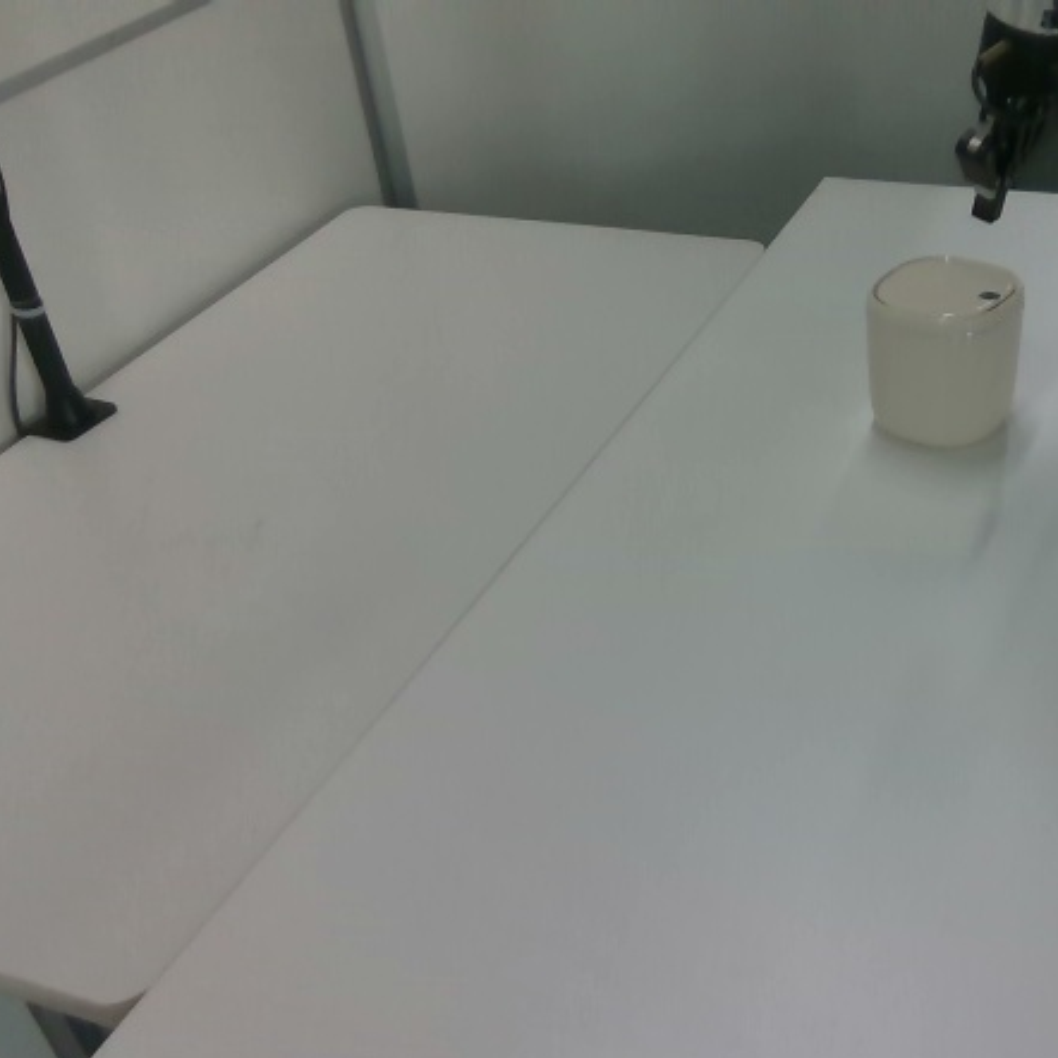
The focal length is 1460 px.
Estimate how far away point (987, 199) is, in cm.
121.2
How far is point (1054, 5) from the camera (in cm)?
105.9
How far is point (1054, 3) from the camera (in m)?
1.057
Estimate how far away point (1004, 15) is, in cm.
107.7
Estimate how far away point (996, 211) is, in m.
1.226
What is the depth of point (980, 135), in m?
1.139
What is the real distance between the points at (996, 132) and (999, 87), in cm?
3.6
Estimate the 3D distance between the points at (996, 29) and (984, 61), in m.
0.026
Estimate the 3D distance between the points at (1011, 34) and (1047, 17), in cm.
4.6
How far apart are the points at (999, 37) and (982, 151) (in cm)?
8.4
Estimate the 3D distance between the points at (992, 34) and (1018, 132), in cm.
8.3
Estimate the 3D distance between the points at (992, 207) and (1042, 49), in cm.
15.7
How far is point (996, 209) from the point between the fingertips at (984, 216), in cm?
1.8
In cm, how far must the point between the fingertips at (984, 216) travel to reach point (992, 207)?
1.9
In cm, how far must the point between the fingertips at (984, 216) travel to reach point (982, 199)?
2.7
